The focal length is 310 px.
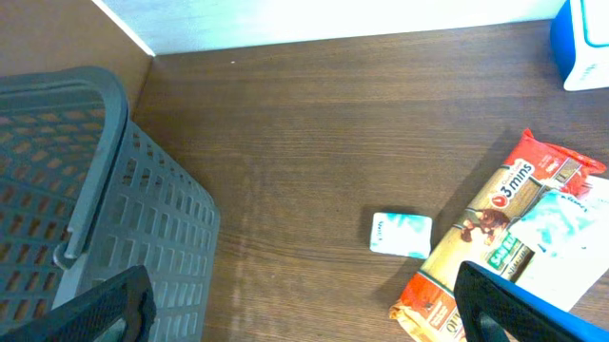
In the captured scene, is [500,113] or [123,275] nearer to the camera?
[123,275]

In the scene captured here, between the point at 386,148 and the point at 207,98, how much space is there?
1.230ft

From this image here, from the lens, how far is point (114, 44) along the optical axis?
25.07 inches

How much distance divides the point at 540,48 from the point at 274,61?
0.462 meters

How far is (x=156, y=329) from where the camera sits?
333mm

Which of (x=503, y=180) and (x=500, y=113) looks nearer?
(x=503, y=180)

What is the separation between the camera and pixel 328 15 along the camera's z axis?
0.566 metres

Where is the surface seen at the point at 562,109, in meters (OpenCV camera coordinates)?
(0.378, -0.092, 0.449)

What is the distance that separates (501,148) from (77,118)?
55.5cm

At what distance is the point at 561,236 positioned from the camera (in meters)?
0.349

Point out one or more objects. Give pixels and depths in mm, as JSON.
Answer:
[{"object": "grey basket", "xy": [87, 191], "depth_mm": 233}, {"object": "scanner", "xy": [582, 43], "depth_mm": 411}]

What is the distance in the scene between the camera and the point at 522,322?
65 mm

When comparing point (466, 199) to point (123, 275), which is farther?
point (466, 199)

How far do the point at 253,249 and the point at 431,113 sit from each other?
14.08 inches

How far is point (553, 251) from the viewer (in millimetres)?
351

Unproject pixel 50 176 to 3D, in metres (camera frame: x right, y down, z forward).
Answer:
(-0.379, 0.006, 0.454)

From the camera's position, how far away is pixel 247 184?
1.743ft

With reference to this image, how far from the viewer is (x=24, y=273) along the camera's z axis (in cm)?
41.3
